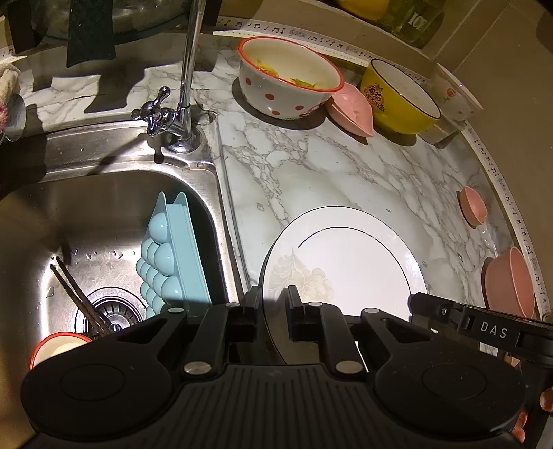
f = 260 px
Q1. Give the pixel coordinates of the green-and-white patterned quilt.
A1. not found

Q2. what is distance of the surface at (392, 387) to the camera
Answer in mm. Number only.
A2. 48

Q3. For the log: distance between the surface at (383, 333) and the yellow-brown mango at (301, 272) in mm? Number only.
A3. no yellow-brown mango visible

